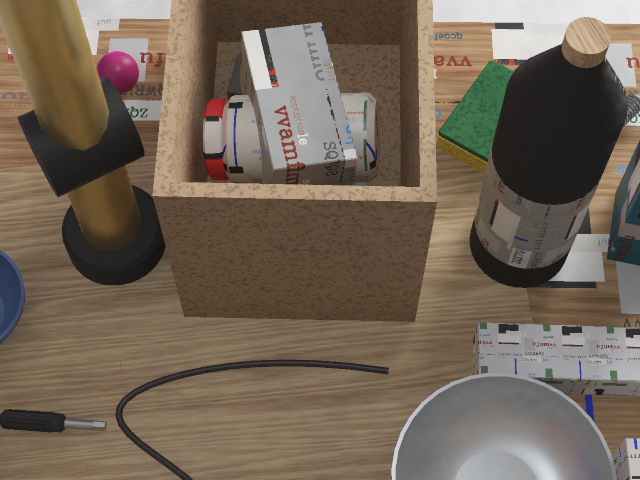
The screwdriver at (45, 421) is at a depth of ninety-eight centimetres.
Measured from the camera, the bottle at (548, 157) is eighty-six centimetres away.
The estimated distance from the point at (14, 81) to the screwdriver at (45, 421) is thirty-five centimetres.
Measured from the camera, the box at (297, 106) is ninety-two centimetres away.
